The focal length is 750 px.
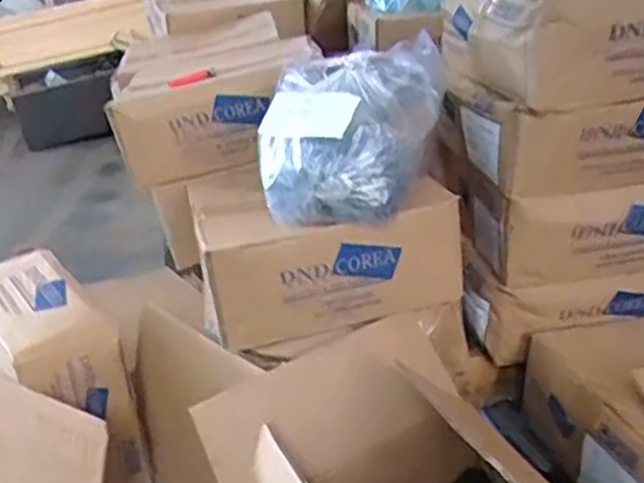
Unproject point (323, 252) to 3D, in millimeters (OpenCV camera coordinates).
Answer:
(1, 13, 920)

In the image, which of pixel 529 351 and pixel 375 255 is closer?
pixel 375 255

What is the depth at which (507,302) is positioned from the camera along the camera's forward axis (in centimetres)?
105.6

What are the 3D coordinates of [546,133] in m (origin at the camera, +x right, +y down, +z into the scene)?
(0.282, -0.136, 0.941)

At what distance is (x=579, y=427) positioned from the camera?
0.94 meters

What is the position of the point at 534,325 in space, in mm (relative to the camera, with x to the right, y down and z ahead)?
(300, 118, 1056)

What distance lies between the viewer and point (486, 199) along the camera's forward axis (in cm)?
107.8

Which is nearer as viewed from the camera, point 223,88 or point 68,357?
point 68,357

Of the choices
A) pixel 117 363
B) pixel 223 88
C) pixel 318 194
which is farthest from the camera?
pixel 223 88

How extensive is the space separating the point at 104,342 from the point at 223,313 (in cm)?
18.5

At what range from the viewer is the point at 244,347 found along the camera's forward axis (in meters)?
0.98

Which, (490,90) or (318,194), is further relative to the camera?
(490,90)

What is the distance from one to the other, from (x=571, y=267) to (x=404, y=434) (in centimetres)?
31.7

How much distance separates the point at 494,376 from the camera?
3.593 feet

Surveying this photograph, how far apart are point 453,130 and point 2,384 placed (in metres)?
0.73

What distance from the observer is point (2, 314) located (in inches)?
41.17

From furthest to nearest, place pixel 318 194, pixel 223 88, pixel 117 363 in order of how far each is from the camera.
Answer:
pixel 223 88 → pixel 117 363 → pixel 318 194

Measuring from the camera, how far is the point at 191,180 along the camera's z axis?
1.16 m

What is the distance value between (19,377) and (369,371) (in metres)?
0.45

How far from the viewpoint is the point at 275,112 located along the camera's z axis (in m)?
0.93

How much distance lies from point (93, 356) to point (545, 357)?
1.990 ft

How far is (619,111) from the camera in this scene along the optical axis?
935mm

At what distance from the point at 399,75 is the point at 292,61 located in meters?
0.17
